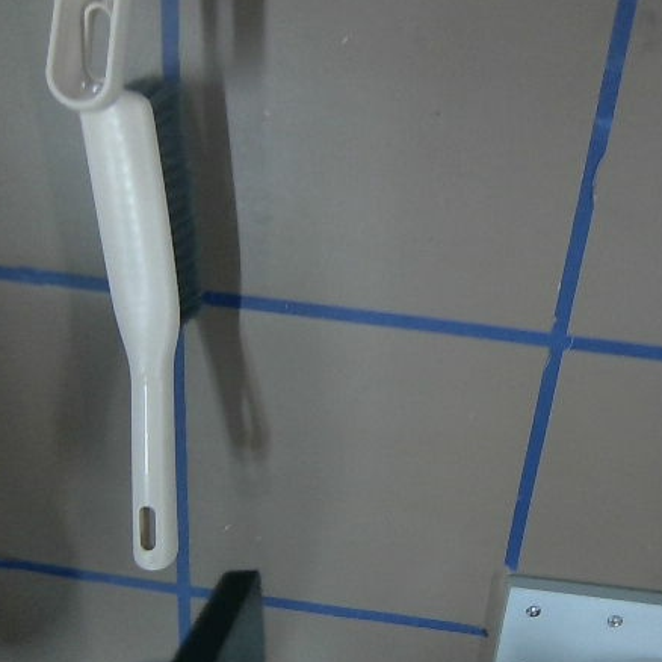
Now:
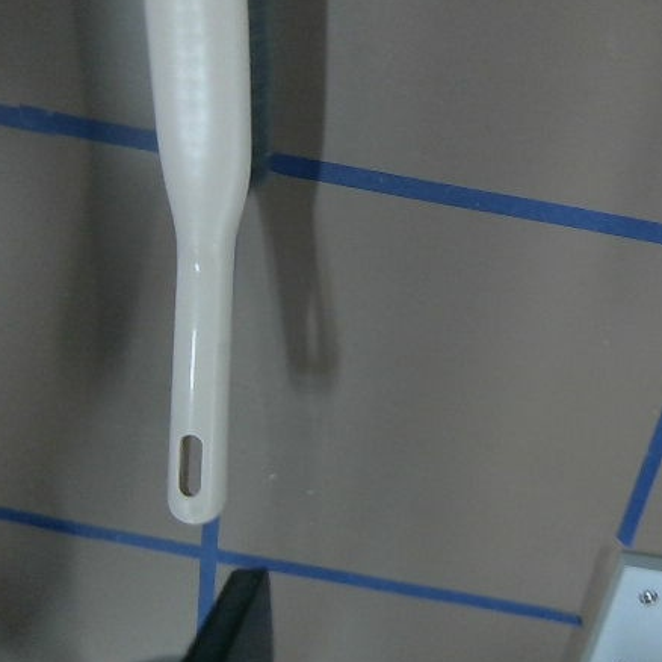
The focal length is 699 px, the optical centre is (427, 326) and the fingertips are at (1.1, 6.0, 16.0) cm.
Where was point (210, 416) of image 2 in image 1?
[160, 492]
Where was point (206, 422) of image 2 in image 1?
[157, 496]
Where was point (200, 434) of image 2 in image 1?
[154, 505]
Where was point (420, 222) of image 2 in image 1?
[320, 334]
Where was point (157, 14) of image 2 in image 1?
[106, 220]
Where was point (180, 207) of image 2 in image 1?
[131, 347]
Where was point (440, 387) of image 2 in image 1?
[349, 455]
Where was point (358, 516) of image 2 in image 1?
[298, 555]
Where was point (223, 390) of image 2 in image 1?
[169, 473]
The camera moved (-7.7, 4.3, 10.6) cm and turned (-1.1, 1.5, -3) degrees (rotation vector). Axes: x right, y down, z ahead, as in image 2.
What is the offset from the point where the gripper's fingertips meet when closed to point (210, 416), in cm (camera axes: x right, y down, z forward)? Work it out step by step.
In image 1: (160, 492)
Lens distortion: small
Without the rotation = (160, 492) rotated by (1.1, -1.5, 3) degrees = (132, 465)
Shift in x = 132 - 210 = -78 px
Pixels from centre = 132 - 427 = -295 px
Depth = (focal length × move right - pixels from centre × move ahead) / shift = (699 × (-7.7) - (-295) × 10.6) / (-78) = (-5382.3 - (-3127)) / (-78) = -2255.3 / (-78) = 28.9 cm
Right of the camera = (x - centre x) × depth / focal length = (210 - 427) × 28.9 / 699 = -9.0 cm
Down from the camera = (y - centre y) × depth / focal length = (416 - 326) × 28.9 / 699 = 3.7 cm
Offset = (right, down, depth) - fingertips = (-9.0, 3.7, 28.9) - (1.1, 6.0, 16.0) = (-10.1, -2.3, 12.9) cm
Between the fingers? no
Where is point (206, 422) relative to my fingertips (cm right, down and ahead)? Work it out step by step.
In image 1: (157, 496)
Lens distortion: small
Without the rotation = (157, 496) rotated by (1.1, -1.5, 3) degrees = (129, 469)
Shift in x = 129 - 206 = -77 px
Pixels from centre = 129 - 427 = -298 px
Depth = (focal length × move right - pixels from centre × move ahead) / shift = (699 × (-7.7) - (-298) × 10.6) / (-77) = (-5382.3 - (-3158.8)) / (-77) = -2223.5 / (-77) = 28.9 cm
Right of the camera = (x - centre x) × depth / focal length = (206 - 427) × 28.9 / 699 = -9.1 cm
Down from the camera = (y - centre y) × depth / focal length = (422 - 326) × 28.9 / 699 = 4.0 cm
Offset = (right, down, depth) - fingertips = (-9.1, 4.0, 28.9) - (1.1, 6.0, 16.0) = (-10.2, -2.0, 12.9) cm
Between the fingers? no
